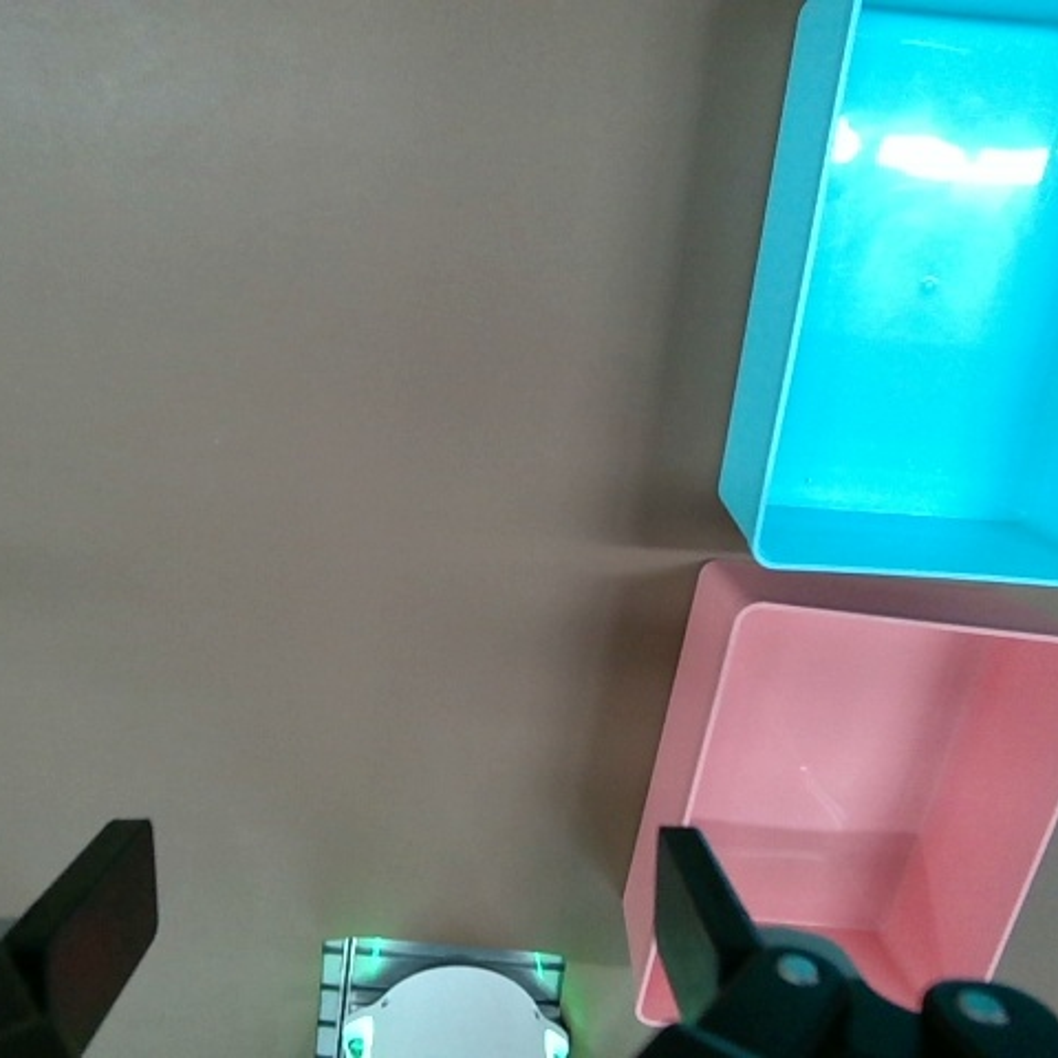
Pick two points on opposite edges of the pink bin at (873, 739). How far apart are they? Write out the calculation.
Actual size ≈ 23.8 cm
Edge pixels: (656, 768), (1038, 858)
Size in pixels = √((1038 - 656)² + (858 - 768)²) = 392 px
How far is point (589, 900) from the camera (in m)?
0.642
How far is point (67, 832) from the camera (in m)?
0.607
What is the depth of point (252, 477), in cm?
53.2
